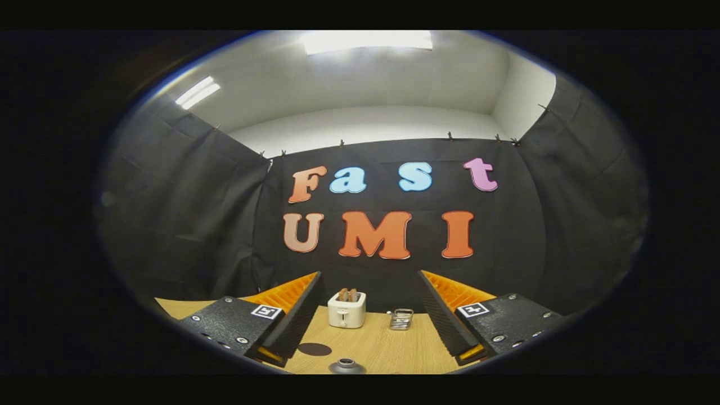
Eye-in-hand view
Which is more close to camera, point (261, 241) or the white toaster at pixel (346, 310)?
The white toaster at pixel (346, 310) is closest.

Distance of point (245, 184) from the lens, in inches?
The camera is 41.6 in from point (245, 184).

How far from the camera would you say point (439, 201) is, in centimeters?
Its depth is about 93.4 cm.

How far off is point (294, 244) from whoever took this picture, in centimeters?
It's 103.7 cm away.

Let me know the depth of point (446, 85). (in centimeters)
150.9 cm, roughly.

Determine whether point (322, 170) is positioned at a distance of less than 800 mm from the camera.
No.

